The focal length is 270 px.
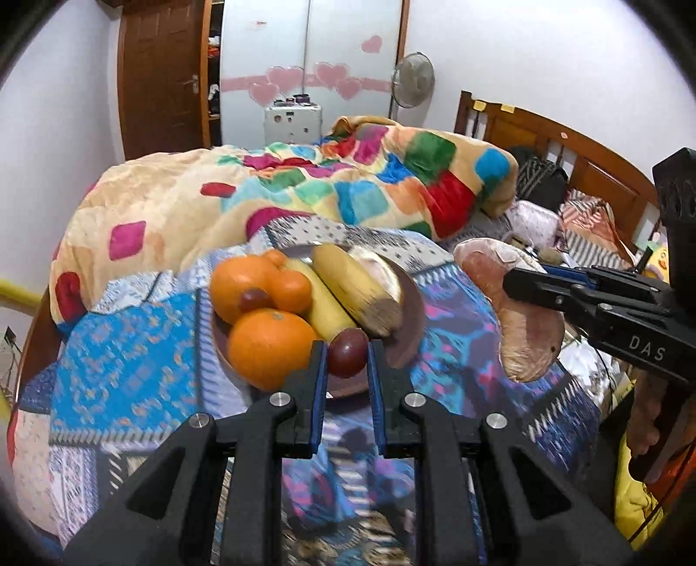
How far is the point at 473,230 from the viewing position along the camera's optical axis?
0.657 m

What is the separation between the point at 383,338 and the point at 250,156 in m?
0.861

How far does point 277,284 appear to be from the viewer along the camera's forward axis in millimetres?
199

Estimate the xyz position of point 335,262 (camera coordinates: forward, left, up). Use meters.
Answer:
(0.235, 0.012, 0.016)

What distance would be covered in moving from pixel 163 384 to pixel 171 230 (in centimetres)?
34.6

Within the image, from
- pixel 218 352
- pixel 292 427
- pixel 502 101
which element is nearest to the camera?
pixel 292 427

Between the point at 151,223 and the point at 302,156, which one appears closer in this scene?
the point at 151,223

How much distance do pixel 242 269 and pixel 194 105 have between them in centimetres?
251.9

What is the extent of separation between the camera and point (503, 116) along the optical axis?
1086 millimetres

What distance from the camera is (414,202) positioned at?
57.8 cm

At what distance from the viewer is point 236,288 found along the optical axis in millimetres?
197

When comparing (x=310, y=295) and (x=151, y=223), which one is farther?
(x=151, y=223)

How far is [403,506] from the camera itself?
12.1cm

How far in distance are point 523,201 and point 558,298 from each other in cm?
91.7

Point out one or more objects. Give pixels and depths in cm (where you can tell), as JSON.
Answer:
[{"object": "wooden headboard", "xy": [578, 157]}, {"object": "colourful quilt", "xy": [330, 188], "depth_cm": 55.3}, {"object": "brown plate", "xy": [411, 322], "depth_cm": 22.7}, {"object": "small dark red fruit", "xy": [347, 358], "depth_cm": 11.4}, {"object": "patterned blue cloth", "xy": [117, 379]}, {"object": "sweet potato", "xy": [517, 322], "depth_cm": 13.6}]

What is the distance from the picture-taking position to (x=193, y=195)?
1.559 feet

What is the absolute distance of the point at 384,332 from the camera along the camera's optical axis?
20.3cm

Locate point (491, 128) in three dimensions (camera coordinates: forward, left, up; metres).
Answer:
(1.196, -0.819, 0.875)
